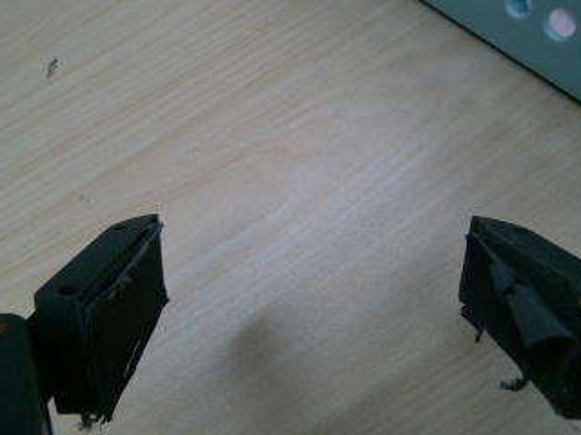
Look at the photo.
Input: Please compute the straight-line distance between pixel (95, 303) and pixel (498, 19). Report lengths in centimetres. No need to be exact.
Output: Looks like 15 centimetres.
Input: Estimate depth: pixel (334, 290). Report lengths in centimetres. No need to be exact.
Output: Approximately 12 centimetres.
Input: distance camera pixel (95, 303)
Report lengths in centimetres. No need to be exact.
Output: I'd estimate 7 centimetres.
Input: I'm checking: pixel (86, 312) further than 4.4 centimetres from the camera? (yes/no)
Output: yes
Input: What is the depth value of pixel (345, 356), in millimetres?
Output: Roughly 113 millimetres from the viewpoint.
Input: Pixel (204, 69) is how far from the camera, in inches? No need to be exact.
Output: Around 7 inches.
